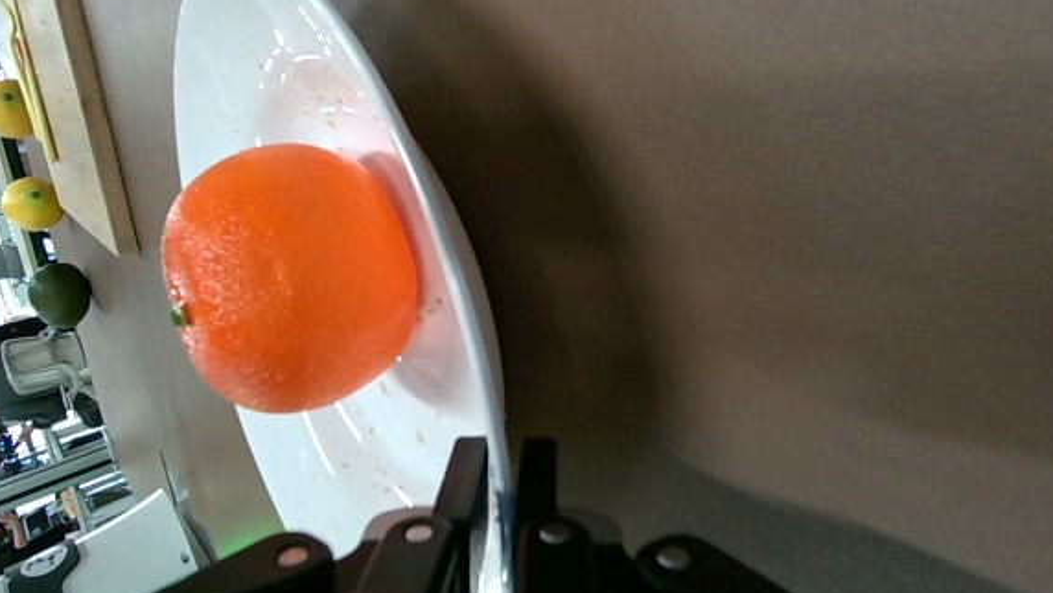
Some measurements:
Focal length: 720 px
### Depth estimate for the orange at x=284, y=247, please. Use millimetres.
165

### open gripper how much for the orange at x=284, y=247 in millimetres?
60

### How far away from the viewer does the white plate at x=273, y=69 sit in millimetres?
225

